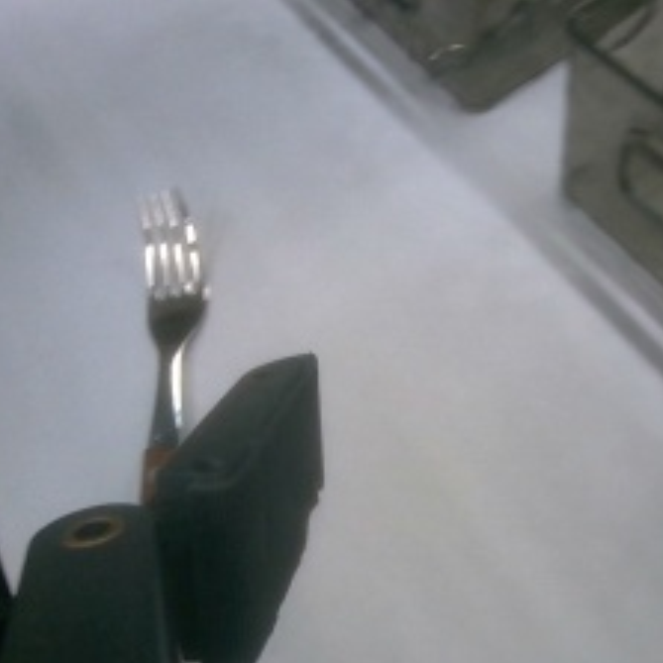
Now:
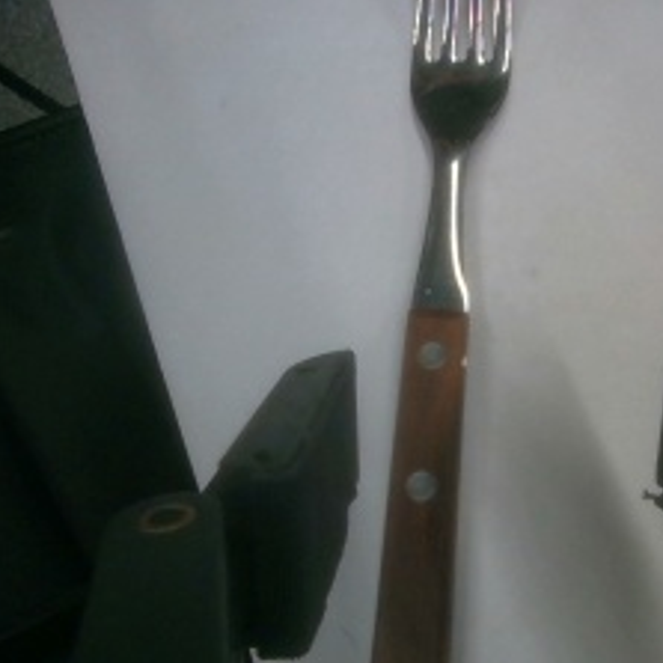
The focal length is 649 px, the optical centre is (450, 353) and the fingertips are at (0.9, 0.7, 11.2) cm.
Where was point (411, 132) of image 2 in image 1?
[148, 345]
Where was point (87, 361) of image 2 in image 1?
out of view
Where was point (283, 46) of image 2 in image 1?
[68, 308]
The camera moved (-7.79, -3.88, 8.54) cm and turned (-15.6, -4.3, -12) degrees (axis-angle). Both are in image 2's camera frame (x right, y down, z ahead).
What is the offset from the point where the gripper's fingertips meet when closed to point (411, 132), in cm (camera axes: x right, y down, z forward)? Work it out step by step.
In image 1: (148, 345)
Lens distortion: small
Corrected for the turn = (148, 345) rotated by (15.6, 4.3, 12) degrees = (218, 107)
Parallax in x = 218 − 411 = -193 px
Pixels from centre = 218 − 450 = -232 px
Depth = (focal length × move right − pixels from centre × move ahead) / parallax = (649 × (-7.79) − (-232) × 8.54) / (-193) = (-5055.71 − (-1981.28)) / (-193) = -3074.43 / (-193) = 15.9 cm
Right of the camera = (x − centre x) × depth / focal length = (411 − 450) × 15.9 / 649 = -1.0 cm
Down from the camera = (y − centre y) × depth / focal length = (132 − 353) × 15.9 / 649 = -5.4 cm
From the fingertips = (right, down, depth) − fingertips = (-1.0, -5.4, 15.9) − (0.9, 0.7, 11.2) = (-1.9, -6.1, 4.7) cm
Between the fingers? no
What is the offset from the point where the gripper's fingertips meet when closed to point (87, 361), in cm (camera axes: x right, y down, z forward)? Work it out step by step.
In image 1: out of view, so can't triangulate
Depth by eye ≈ 20.9 cm
Right of the camera = (x − centre x) × depth / focal length = (87 − 450) × 20.9 / 649 = -11.7 cm
Down from the camera = (y − centre y) × depth / focal length = (361 − 353) × 20.9 / 649 = 0.3 cm
From the fingertips = (right, down, depth) − fingertips = (-11.7, 0.3, 20.9) − (0.9, 0.7, 11.2) = (-12.6, -0.4, 9.7) cm
Between the fingers? no
